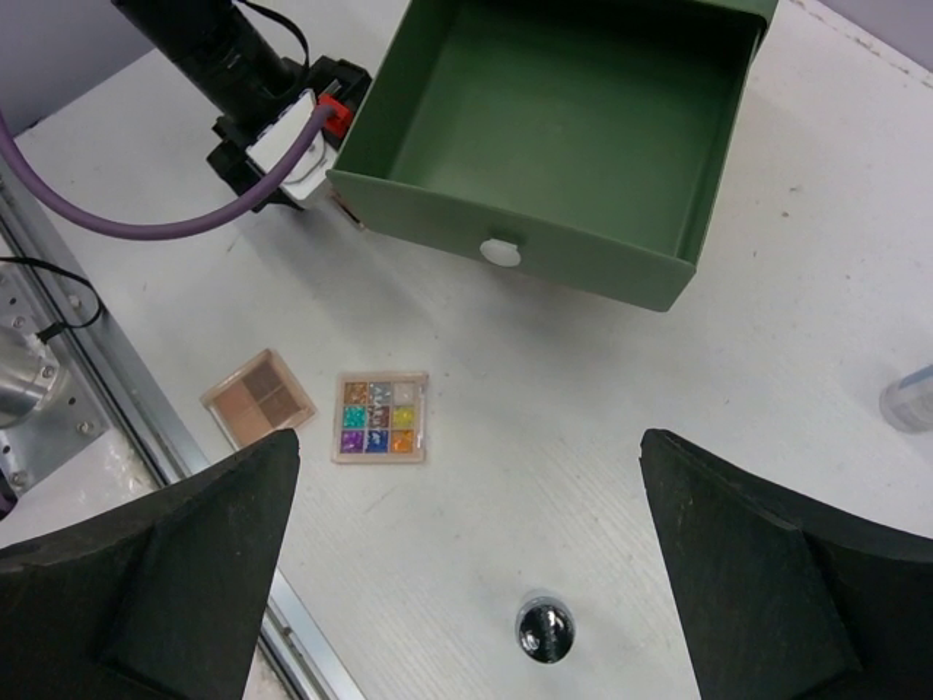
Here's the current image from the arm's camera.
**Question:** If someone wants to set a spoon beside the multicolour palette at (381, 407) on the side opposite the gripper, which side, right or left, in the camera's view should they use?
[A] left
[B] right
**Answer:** A

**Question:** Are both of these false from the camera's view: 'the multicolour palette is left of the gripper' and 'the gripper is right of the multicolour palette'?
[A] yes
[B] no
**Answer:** B

